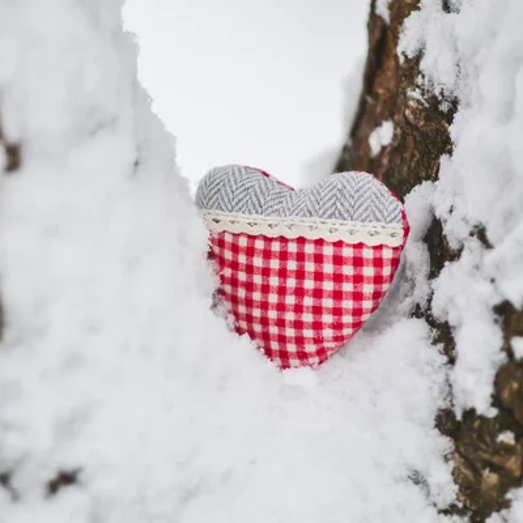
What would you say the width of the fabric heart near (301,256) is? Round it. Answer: 10 cm.
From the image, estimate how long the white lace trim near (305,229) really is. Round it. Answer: 9 cm.
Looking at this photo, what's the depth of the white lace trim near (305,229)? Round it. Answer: 43 cm.
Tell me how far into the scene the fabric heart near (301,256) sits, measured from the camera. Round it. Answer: 43 cm.
